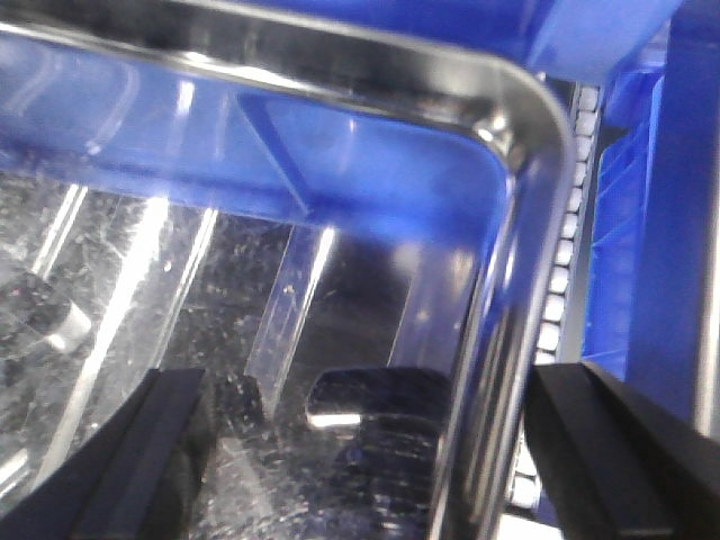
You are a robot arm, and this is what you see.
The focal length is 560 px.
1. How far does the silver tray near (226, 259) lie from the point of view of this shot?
21.5 centimetres.
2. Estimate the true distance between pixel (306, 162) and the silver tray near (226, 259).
6.1 centimetres.
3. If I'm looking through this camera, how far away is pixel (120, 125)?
18.1 centimetres.
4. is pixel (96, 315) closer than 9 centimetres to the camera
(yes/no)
No.
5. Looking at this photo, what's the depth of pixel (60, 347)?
20.7 centimetres.
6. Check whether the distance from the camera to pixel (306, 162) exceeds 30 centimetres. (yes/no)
No.
